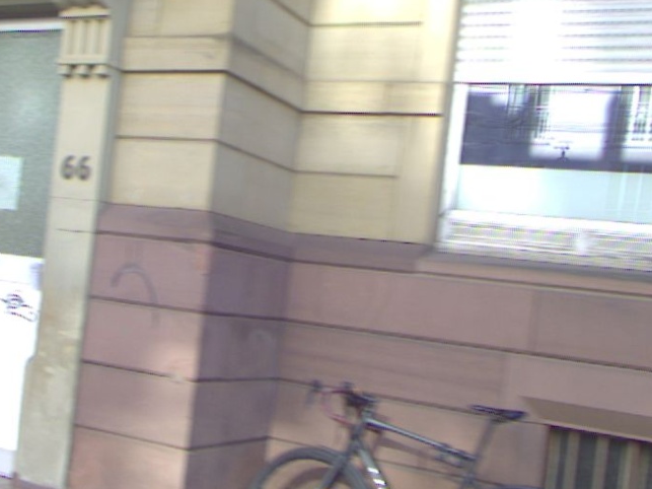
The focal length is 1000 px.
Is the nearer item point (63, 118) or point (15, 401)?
point (63, 118)

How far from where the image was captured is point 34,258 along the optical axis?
5504 millimetres

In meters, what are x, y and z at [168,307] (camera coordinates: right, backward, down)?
(-0.76, -4.78, 0.30)

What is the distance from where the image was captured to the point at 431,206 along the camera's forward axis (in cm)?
541

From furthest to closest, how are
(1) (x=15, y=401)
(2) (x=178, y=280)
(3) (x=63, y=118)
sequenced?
(1) (x=15, y=401), (3) (x=63, y=118), (2) (x=178, y=280)

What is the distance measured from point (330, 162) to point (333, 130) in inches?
6.8

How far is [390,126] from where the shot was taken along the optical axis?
5466mm

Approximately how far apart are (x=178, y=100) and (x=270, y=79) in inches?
25.0

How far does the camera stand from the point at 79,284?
497 centimetres

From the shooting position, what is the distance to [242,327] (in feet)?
16.8

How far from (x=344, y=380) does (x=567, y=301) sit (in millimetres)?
1194

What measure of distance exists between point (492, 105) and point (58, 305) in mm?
2496

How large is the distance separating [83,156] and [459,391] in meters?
2.22

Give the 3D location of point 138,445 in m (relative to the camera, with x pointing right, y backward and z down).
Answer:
(-0.92, -4.77, 0.94)

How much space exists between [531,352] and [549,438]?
0.42 meters

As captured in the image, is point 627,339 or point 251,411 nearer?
point 627,339

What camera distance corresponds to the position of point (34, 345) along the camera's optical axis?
16.5 ft

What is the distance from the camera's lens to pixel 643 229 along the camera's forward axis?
17.1ft

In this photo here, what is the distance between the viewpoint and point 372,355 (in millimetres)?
5326

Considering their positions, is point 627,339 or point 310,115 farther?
point 310,115

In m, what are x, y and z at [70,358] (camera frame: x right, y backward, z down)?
(-1.30, -4.93, 0.56)

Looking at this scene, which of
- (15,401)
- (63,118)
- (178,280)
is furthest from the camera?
(15,401)

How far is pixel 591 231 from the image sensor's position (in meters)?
5.32
